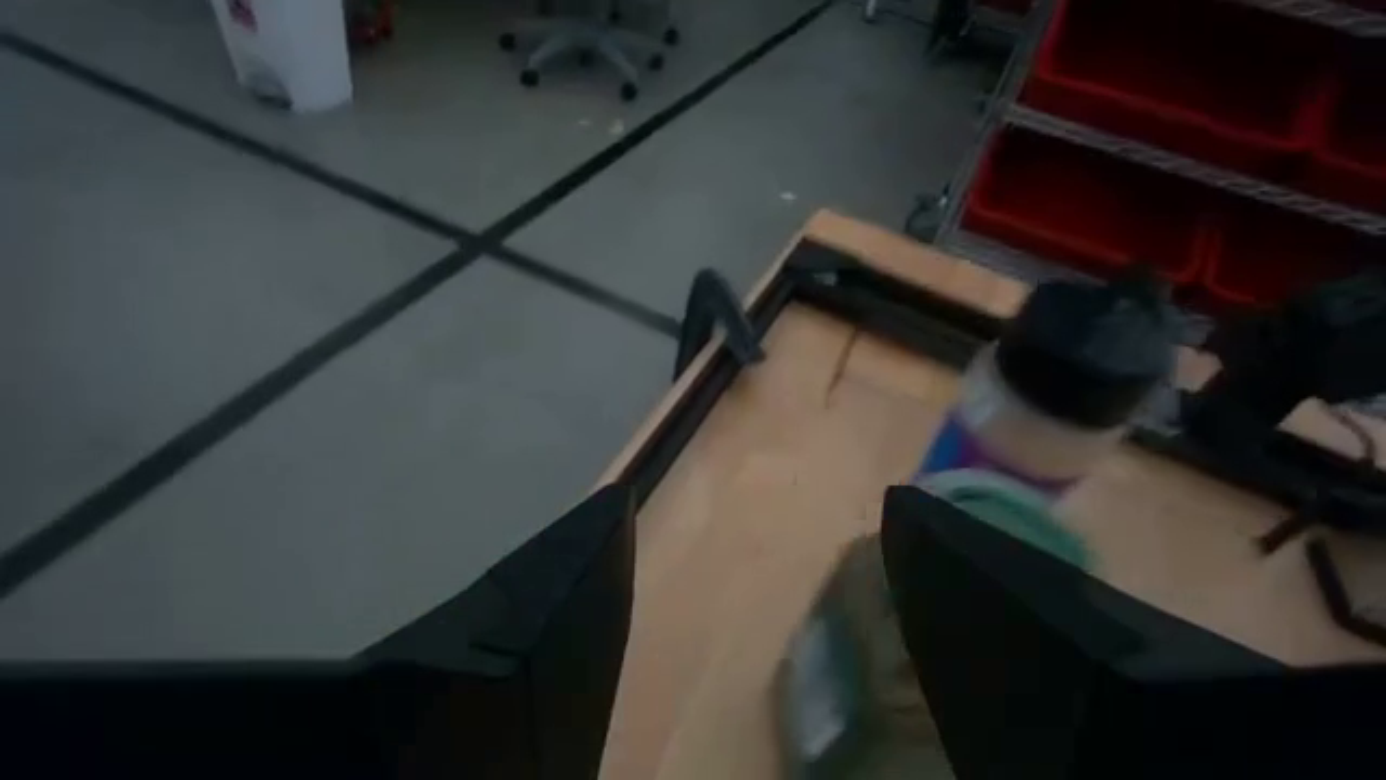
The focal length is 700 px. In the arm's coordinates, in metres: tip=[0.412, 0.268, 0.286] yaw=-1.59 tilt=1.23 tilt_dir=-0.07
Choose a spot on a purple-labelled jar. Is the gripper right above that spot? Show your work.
Purple-labelled jar: pixel (1064, 371)
Going straight down, the gripper lands: below the picture
Gap right in the picture ≈ 0.096 m
Gap up in the picture ≈ 0.083 m
Picture right, in the arm's axes = (cos(yaw), sin(yaw)) = (cos(-1.59), sin(-1.59)) = (-0.019, -1.000)
Picture up, in the arm's axes = (-sin(yaw), cos(yaw)) = (1.000, -0.019)
Move = gap right × picture right + gap up × picture up = 0.096 × (-0.019, -1.000) + 0.083 × (1.000, -0.019) = (0.081, -0.098) m
New position = tip + move = (0.412, 0.268) + (0.081, -0.098) = (0.493, 0.170) m
Distance to move = √(0.081² + (-0.098)²) = 0.127 m
Lined up (within 0.02 m)? 0.127 ≥ 0.02, so no
